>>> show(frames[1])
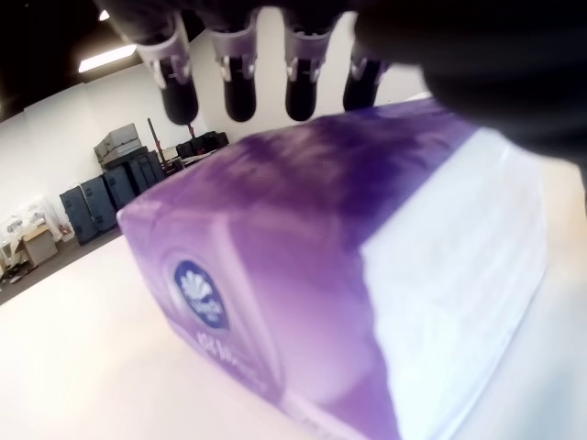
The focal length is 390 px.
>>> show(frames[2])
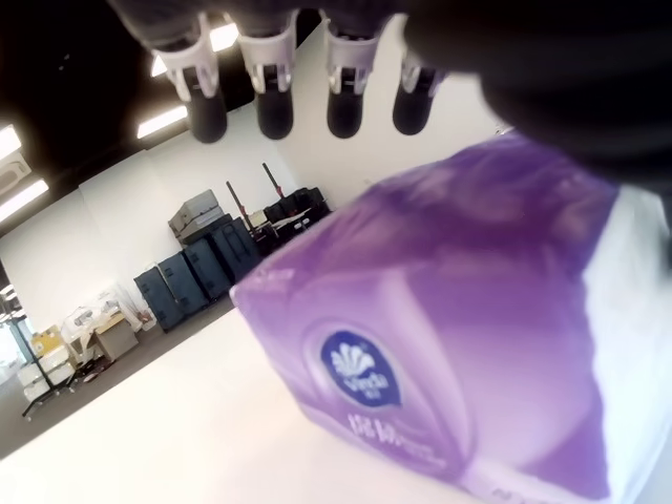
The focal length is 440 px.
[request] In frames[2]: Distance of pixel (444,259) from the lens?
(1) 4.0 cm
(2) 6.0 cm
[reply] 2
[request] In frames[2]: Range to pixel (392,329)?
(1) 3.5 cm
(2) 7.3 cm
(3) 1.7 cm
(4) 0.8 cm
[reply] 2
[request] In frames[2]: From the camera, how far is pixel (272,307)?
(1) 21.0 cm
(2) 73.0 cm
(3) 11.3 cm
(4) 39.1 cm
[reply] 3
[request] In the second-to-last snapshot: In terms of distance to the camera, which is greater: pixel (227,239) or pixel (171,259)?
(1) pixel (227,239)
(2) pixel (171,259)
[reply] 2
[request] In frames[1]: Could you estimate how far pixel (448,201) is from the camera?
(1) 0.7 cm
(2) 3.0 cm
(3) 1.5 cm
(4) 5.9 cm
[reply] 4
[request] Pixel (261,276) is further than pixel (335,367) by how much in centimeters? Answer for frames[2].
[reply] 2.7 cm
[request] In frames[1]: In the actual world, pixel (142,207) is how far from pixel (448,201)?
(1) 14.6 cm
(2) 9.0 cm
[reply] 2
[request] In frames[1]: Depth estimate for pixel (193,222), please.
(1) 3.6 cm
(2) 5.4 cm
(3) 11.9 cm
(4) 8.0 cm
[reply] 4
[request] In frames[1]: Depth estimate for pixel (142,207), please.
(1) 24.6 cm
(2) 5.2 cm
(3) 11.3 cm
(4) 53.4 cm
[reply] 3
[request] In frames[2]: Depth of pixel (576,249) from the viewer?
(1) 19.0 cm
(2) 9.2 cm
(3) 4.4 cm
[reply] 3
